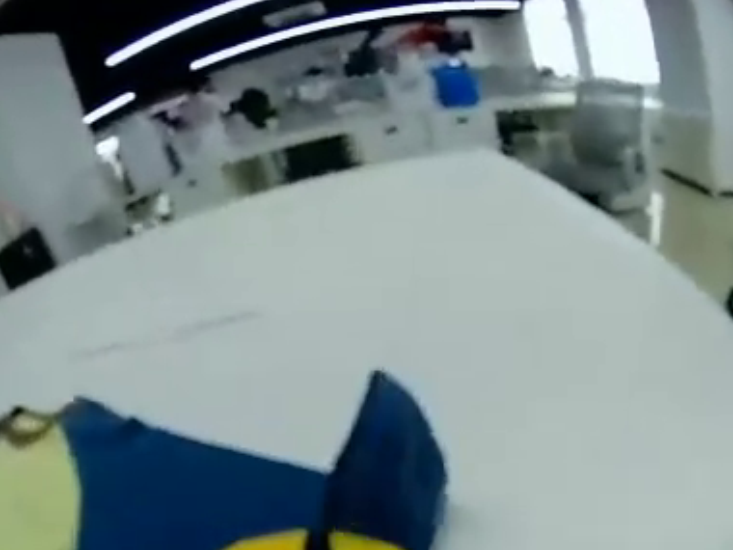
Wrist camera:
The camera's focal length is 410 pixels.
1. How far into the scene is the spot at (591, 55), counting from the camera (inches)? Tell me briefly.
176.4 inches.
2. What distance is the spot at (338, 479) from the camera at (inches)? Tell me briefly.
Roughly 4.5 inches.
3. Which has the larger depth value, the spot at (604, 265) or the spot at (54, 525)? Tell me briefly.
The spot at (604, 265), I'd say.
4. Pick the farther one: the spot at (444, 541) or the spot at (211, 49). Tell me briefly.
Looks like the spot at (211, 49).
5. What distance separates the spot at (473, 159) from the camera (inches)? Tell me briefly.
33.4 inches from the camera.
